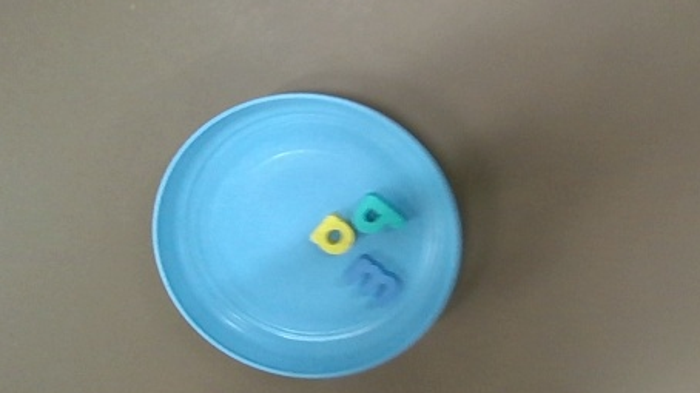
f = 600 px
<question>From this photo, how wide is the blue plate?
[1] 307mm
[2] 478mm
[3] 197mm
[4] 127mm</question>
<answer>[3] 197mm</answer>
